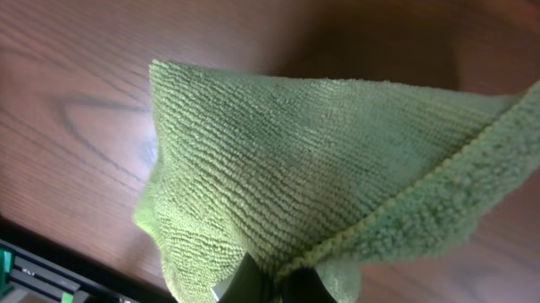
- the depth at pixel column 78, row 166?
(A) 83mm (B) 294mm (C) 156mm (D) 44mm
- (B)
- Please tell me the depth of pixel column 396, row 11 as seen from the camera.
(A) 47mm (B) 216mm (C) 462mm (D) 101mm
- (B)
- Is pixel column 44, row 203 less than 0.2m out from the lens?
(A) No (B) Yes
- (A)
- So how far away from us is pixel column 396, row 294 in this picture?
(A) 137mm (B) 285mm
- (B)
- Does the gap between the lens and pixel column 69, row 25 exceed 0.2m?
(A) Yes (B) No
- (A)
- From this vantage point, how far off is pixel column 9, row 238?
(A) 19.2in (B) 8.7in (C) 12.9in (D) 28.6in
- (C)
